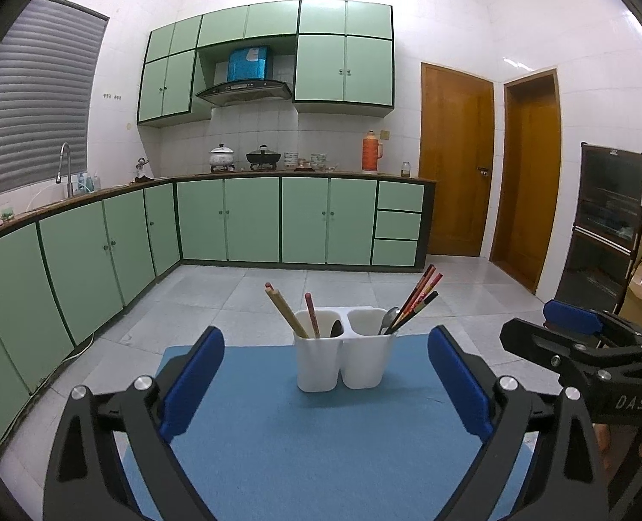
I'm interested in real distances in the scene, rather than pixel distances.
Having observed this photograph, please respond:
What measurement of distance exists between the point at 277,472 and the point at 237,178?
6.537 ft

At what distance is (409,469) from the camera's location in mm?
245

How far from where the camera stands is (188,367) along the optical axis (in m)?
0.083

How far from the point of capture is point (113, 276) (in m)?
1.236

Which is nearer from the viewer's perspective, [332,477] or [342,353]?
[332,477]

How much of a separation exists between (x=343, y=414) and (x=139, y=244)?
1783 millimetres

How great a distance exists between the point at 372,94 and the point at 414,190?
2.763 ft

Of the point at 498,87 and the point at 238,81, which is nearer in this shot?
the point at 238,81

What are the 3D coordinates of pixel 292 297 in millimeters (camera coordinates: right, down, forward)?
(-185, 246, 1722)

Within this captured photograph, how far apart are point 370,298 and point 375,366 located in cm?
139.9

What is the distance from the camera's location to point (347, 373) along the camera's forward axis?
0.388 metres

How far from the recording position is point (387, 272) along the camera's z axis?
2.164 meters

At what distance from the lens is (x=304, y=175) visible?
1899 mm

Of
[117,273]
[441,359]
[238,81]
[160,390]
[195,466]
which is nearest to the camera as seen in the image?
[160,390]

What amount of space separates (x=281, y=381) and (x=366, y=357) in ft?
0.505

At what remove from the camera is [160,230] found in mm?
1792

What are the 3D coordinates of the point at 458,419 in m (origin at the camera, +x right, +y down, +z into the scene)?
(0.212, 0.250, 0.313)

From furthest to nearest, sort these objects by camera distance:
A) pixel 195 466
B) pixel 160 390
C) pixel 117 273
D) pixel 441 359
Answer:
pixel 117 273
pixel 195 466
pixel 441 359
pixel 160 390

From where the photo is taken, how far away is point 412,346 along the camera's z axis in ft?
1.637

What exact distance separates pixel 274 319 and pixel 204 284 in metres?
0.724

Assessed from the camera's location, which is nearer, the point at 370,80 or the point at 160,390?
the point at 160,390

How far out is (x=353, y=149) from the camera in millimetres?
2321

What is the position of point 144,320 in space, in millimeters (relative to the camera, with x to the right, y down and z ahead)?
(-1093, 372, 1325)
